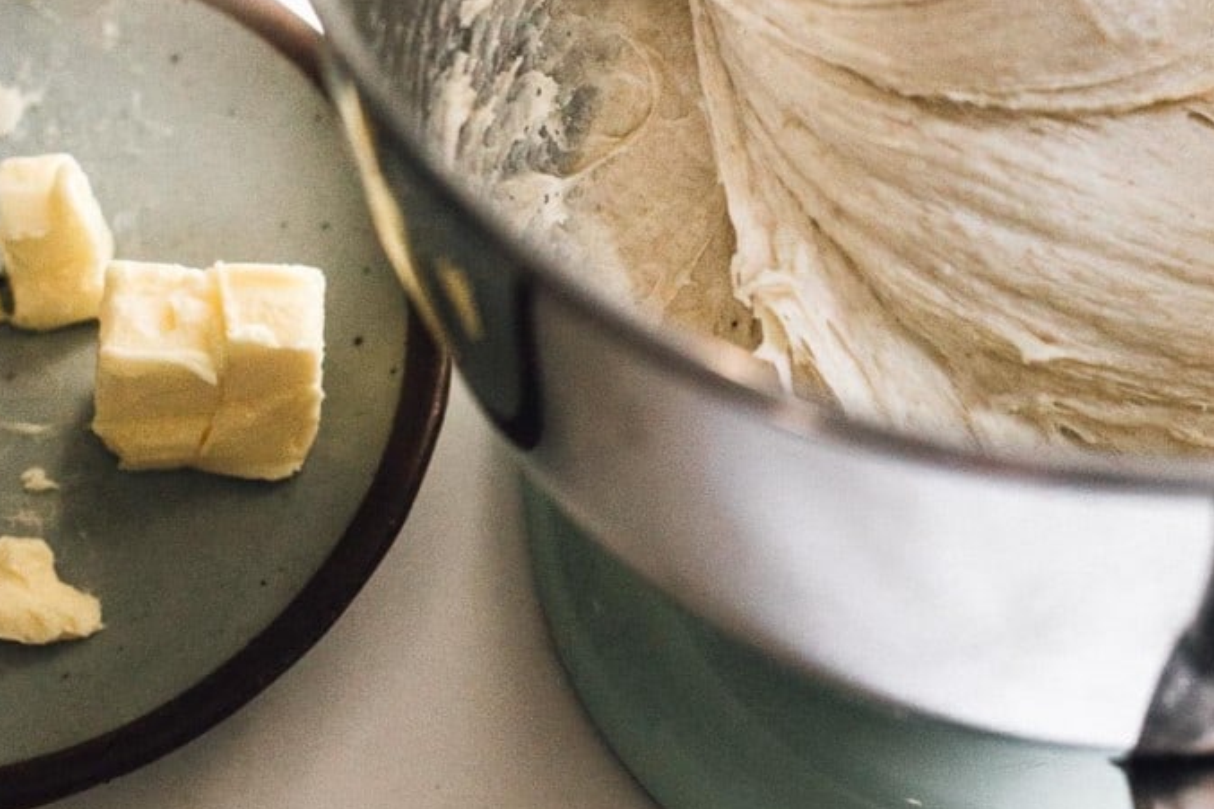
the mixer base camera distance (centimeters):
53.9
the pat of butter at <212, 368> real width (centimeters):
3.5
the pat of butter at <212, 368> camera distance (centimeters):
54.5
